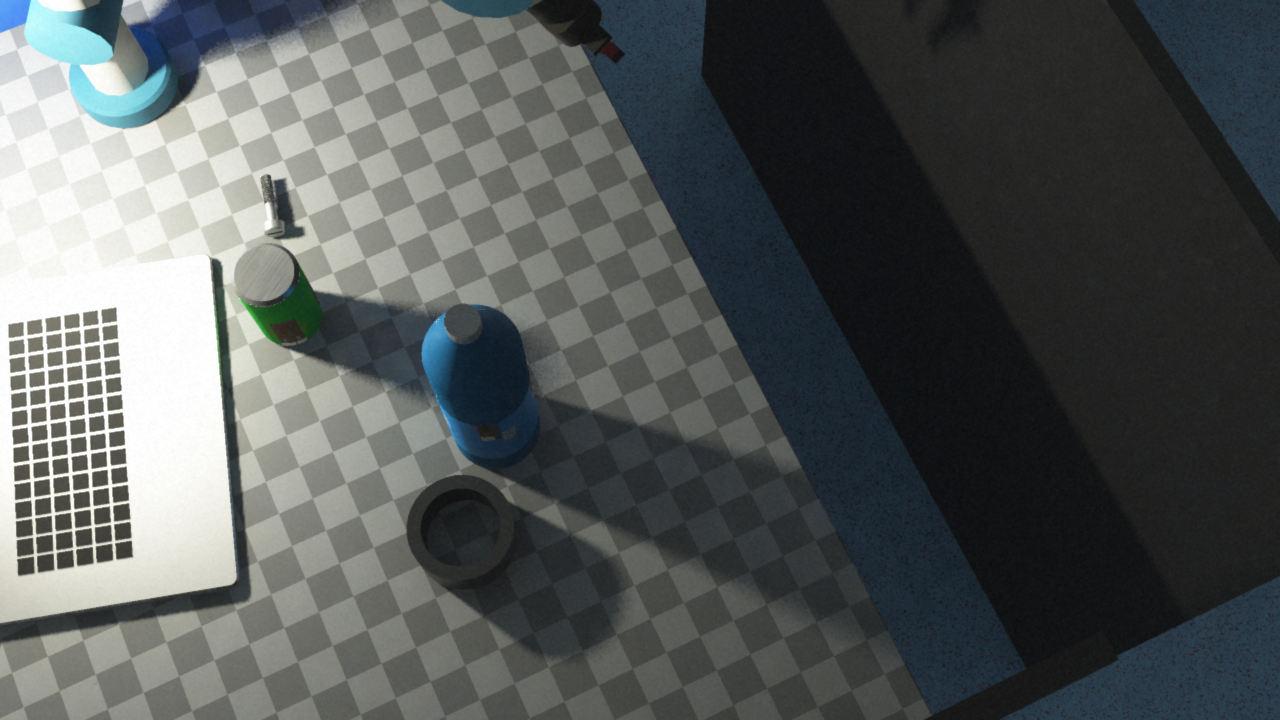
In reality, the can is 0.06 meters wide.
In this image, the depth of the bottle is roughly 1.32 meters.
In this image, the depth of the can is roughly 1.48 meters.
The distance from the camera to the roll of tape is 1.51 meters.
